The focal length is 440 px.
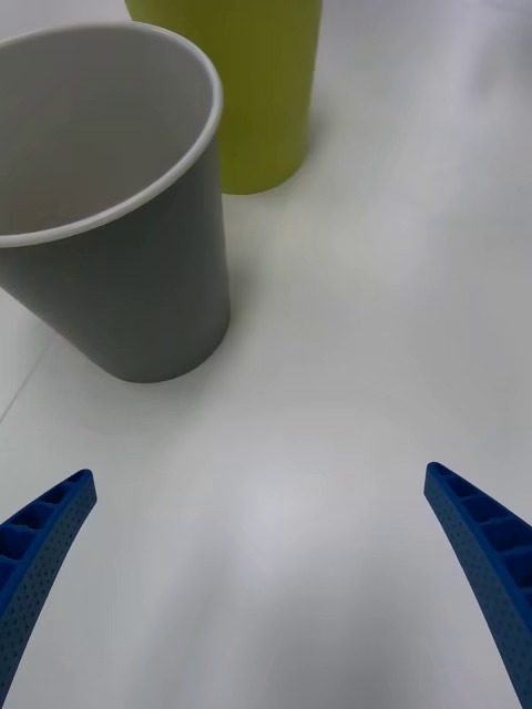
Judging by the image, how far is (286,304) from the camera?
0.451 metres

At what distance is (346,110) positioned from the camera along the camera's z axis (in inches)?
23.05

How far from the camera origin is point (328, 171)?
21.05 inches

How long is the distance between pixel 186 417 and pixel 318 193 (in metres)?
0.309

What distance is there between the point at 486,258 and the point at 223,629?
0.431 meters

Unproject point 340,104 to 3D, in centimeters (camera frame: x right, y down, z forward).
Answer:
(10.4, -34.5, 59.1)

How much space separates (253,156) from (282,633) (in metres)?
0.456

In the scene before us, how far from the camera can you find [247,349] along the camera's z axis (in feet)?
1.411

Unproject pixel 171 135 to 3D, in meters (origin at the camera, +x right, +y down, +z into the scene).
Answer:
(-0.075, -0.179, 0.351)

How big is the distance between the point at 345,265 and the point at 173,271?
0.236 meters

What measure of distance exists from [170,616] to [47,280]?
261 millimetres

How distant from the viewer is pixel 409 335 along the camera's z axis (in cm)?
42.4

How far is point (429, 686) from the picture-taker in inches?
11.80

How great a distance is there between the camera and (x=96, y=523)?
366 mm

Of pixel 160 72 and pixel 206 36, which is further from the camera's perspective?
pixel 206 36

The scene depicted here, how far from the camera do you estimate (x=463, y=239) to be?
18.66 inches

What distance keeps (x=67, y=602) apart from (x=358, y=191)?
50.5 cm

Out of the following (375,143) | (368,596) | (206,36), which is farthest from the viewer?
(375,143)

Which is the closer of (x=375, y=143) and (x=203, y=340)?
(x=203, y=340)

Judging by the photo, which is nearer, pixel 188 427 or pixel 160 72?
pixel 160 72

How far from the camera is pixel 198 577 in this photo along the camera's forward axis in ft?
1.119

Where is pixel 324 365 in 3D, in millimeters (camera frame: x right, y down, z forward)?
(57, 8, 416)

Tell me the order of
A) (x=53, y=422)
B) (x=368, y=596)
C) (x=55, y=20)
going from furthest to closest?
(x=55, y=20)
(x=53, y=422)
(x=368, y=596)
